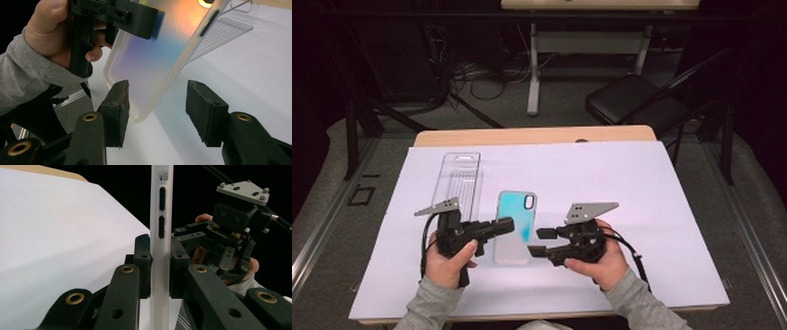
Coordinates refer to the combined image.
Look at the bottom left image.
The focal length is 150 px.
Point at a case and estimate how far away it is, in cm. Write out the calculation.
Location: (160, 244)
Edges: (150, 247), (170, 247)
Size in the image = 170 - 150 = 20 px
True size ≈ 1.2 cm
Depth = focal length · true size / size in the image = 150 · 1.2 / 20 = 9.0 cm
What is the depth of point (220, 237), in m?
0.20
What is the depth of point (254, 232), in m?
0.94
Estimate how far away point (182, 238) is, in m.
0.20
